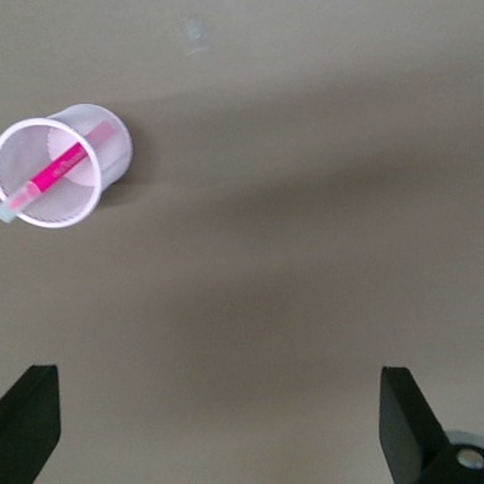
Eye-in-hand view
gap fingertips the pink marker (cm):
33
